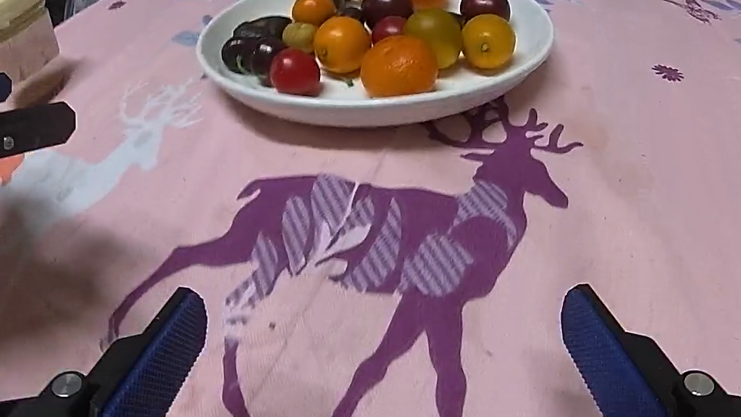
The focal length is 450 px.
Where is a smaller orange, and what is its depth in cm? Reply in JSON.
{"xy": [340, 39], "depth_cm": 27.3}
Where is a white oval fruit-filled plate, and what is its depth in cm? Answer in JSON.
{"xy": [533, 23], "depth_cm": 30.9}
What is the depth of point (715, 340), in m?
0.137
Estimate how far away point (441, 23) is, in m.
0.269
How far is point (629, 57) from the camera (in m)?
0.310
